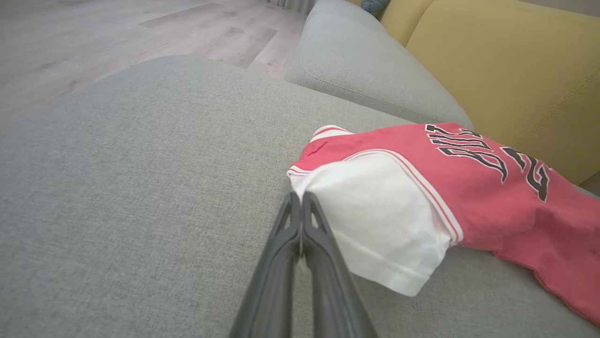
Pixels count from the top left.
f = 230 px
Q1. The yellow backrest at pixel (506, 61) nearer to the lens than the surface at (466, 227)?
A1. nope

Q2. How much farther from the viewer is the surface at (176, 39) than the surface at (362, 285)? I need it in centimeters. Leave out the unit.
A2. 119.0

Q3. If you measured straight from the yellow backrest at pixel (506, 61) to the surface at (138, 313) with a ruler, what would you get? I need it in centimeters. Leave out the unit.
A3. 98.5

